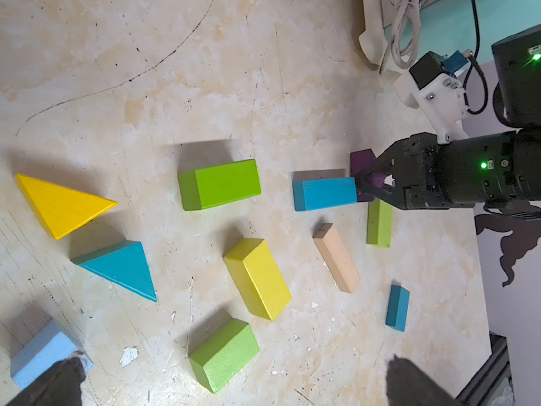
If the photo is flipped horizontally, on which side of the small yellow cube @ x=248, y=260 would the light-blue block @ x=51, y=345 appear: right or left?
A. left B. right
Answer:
B. right
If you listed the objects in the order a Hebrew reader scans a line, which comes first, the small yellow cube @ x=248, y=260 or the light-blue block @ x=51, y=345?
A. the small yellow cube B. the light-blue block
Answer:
A. the small yellow cube
